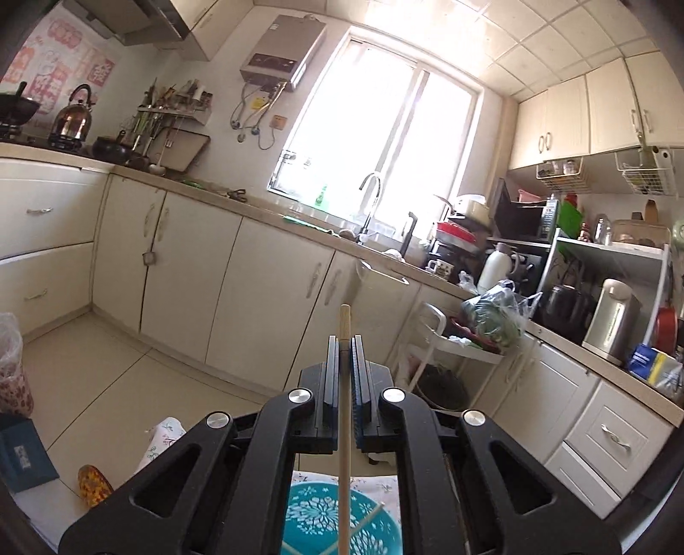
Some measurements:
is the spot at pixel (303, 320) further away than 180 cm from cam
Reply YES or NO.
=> NO
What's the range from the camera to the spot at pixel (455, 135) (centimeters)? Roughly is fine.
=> about 157 cm
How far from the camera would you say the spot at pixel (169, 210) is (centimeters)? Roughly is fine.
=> about 88 cm
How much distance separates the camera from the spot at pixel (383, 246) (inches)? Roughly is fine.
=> about 56 in
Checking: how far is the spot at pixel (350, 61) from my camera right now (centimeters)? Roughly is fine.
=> about 139 cm
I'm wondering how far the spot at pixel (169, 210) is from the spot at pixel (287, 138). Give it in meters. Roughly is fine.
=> about 0.83 m
